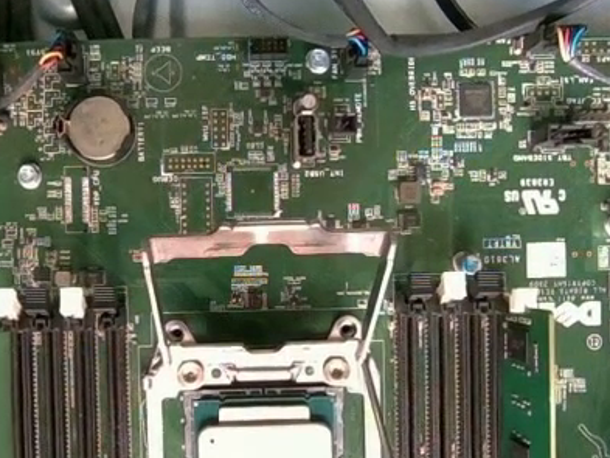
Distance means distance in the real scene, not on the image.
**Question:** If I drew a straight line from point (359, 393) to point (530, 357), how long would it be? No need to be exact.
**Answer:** 5 centimetres

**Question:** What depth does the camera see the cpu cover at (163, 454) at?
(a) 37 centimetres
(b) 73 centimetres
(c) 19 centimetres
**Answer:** (c)

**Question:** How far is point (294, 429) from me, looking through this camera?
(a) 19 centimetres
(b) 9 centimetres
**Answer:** (a)

